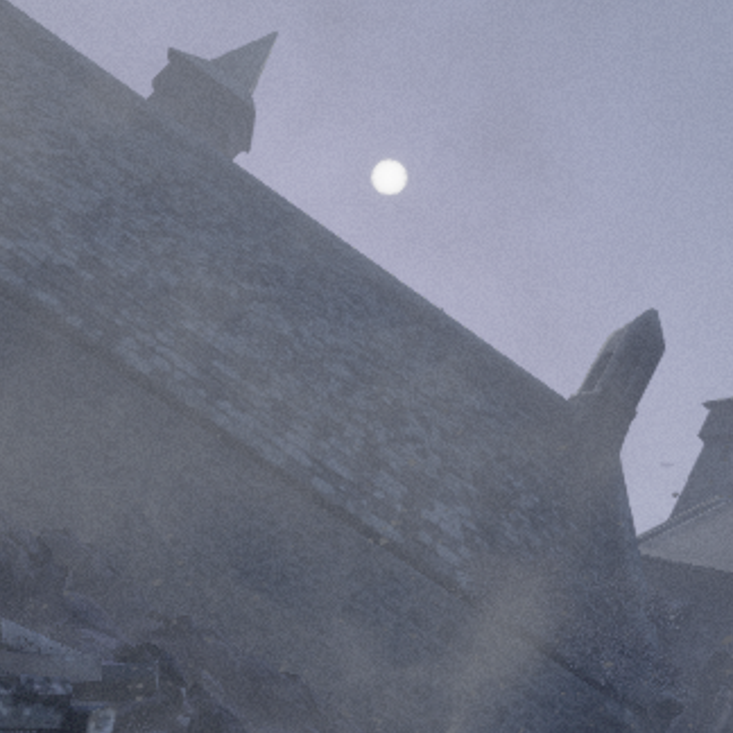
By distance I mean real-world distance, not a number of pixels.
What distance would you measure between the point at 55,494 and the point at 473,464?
26.3 feet

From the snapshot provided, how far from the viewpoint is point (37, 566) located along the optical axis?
25.1 ft

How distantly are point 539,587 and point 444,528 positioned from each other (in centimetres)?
202

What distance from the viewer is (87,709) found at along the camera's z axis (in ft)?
17.0

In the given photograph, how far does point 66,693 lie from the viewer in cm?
507

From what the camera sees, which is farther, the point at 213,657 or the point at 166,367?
the point at 166,367

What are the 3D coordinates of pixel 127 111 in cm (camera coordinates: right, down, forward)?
(-610, -669, 1916)

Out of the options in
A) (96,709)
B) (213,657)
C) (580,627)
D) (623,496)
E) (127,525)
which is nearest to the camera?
(96,709)

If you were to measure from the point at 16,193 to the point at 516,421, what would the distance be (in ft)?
39.4

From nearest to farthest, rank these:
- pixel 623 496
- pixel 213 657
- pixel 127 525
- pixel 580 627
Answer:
1. pixel 213 657
2. pixel 127 525
3. pixel 580 627
4. pixel 623 496

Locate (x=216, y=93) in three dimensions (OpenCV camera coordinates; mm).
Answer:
(-6401, -11951, 31508)

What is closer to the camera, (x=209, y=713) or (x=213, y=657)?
(x=209, y=713)

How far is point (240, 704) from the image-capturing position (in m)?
8.39

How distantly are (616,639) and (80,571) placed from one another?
10.2m

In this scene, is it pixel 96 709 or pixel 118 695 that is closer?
pixel 96 709

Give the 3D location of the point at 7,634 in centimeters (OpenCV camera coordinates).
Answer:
(-256, 192, 585)

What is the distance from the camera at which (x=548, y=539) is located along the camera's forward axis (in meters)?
15.3

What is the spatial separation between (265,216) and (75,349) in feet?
25.7

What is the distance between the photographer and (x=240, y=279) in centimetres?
1596

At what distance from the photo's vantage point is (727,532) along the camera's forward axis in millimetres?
22616

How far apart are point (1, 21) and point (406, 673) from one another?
18266 mm

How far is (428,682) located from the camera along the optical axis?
41.9 ft

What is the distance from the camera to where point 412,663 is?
12765 mm
